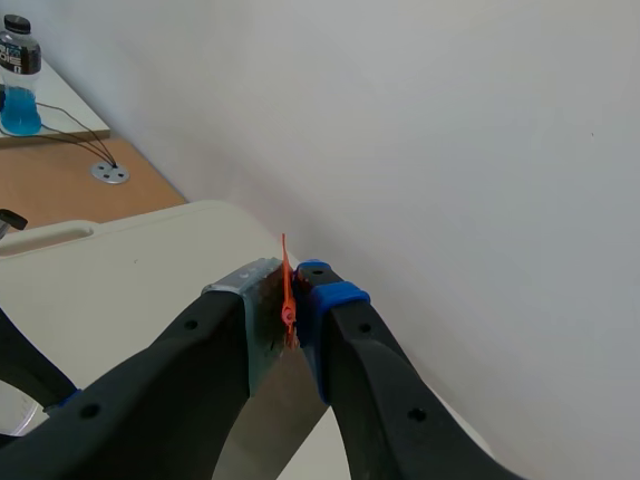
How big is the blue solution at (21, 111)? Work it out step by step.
True span ≈ 8.8 cm
Edge pixels: (21, 88), (21, 134)
Span in pixels = 134 - 88 = 46 px
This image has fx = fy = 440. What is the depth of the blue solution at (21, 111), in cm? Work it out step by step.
Depth = focal length × true span / span in pixels = 440 × 8.8 / 46 = 84.2 cm
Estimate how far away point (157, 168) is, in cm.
99.2
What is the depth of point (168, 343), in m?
0.08
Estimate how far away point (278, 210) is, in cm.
81.6
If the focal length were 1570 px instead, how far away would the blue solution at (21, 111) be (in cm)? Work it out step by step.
Depth = focal length × true span / span in pixels = 1570 × 8.8 / 46 = 300.3 cm
